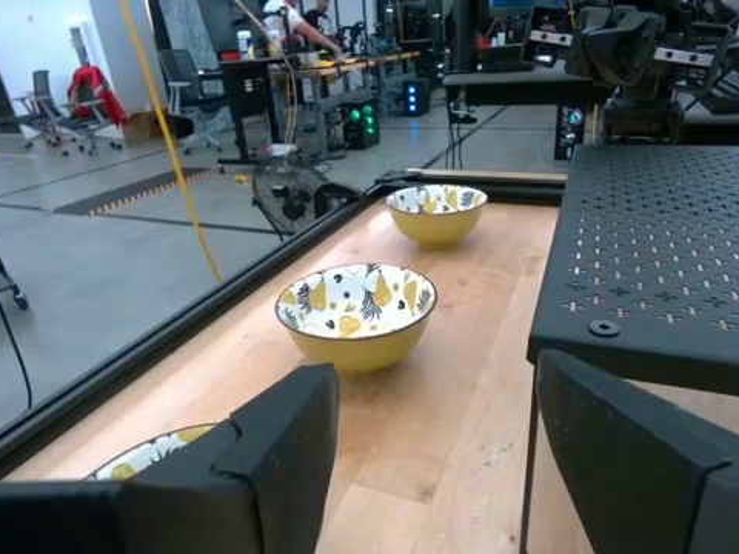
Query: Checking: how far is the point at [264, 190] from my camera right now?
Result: 102.4 inches, roughly.
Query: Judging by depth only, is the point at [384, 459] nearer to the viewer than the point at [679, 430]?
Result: No.
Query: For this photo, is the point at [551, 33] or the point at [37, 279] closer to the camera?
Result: The point at [551, 33], by the look of it.
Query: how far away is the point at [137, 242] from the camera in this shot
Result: It's about 123.9 inches away.
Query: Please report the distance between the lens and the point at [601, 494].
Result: Depth: 3.1 inches.
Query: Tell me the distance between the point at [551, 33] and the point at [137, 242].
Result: That's roughly 122.5 inches.
